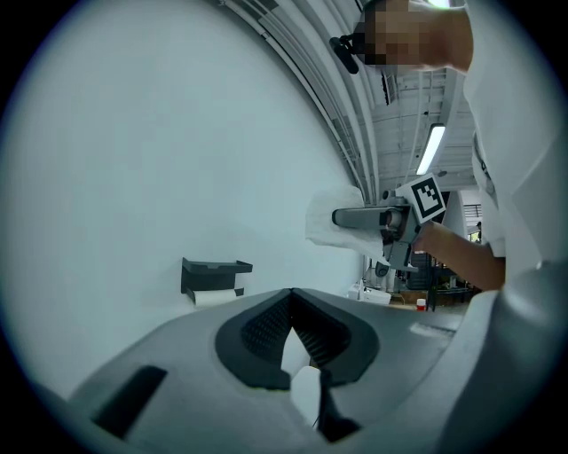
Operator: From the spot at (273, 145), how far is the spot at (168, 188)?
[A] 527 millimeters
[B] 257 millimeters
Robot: A
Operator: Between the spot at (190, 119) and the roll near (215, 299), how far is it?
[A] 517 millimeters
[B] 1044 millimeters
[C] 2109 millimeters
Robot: A
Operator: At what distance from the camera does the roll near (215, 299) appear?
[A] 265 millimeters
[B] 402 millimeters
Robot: A
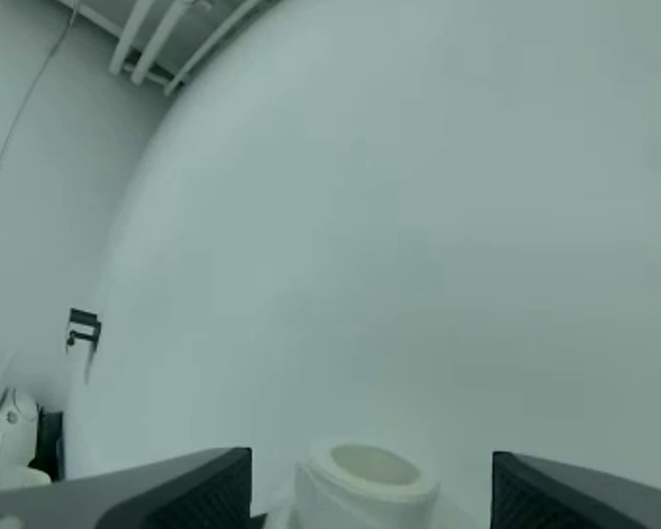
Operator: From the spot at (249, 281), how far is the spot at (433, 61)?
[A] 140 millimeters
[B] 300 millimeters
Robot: B
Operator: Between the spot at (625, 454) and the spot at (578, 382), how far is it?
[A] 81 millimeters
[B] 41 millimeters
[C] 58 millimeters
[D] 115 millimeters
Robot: B
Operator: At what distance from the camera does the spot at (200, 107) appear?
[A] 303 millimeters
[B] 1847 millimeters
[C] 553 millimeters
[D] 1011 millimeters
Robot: D
